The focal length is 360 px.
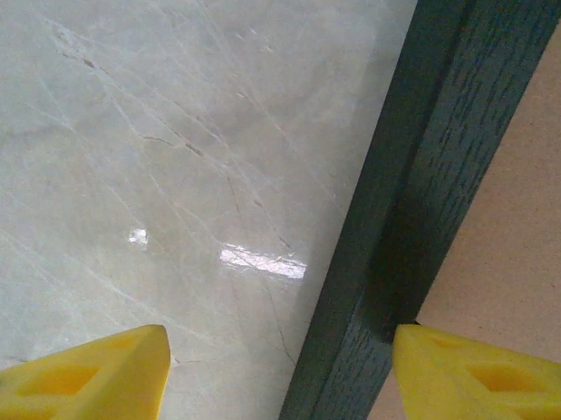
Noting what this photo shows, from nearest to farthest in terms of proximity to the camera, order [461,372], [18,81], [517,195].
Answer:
[461,372]
[18,81]
[517,195]

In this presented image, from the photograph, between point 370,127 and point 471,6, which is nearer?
point 471,6

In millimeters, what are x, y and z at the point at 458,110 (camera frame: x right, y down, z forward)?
(38, -21, 75)

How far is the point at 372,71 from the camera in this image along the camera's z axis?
0.300 ft

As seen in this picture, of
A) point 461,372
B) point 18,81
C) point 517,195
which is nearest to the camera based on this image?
point 461,372

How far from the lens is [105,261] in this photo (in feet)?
0.362

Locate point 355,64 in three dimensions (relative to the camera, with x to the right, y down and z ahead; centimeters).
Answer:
(1.9, -3.7, 9.1)

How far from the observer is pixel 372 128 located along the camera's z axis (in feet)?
0.320

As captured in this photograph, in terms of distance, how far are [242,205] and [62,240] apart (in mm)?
56

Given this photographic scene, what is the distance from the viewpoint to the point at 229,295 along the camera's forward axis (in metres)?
0.118

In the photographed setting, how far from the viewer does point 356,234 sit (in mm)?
98

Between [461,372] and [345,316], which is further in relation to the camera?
[345,316]

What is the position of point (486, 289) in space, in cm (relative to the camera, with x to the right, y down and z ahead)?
(7.1, 2.7, 12.3)

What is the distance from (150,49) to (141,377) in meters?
0.076

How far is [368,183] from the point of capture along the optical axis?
3.79 inches

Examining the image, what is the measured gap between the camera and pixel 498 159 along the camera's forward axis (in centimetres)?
10.3

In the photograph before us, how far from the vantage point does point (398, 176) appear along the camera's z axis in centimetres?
8.2

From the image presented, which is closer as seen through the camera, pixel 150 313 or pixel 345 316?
pixel 345 316

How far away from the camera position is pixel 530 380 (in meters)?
0.065

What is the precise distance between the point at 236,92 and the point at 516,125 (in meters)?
0.078

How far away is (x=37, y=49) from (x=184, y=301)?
82 mm

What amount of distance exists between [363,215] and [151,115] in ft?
0.203

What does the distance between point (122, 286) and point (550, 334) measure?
155 millimetres
